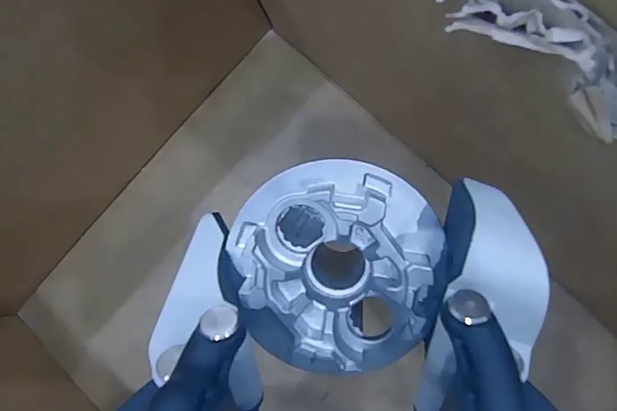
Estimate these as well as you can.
The round metal disc seen at [337, 296]: how wide? A rough figure will do. Don't use digits.
=> five centimetres
Camera-to-round metal disc seen at [337, 296] range? A rough figure will do. Don't use digits.
=> ten centimetres
Find the distance between the cardboard box seen at [51, 66] and the camera. A rough figure will do. Don't use digits.
=> fifteen centimetres
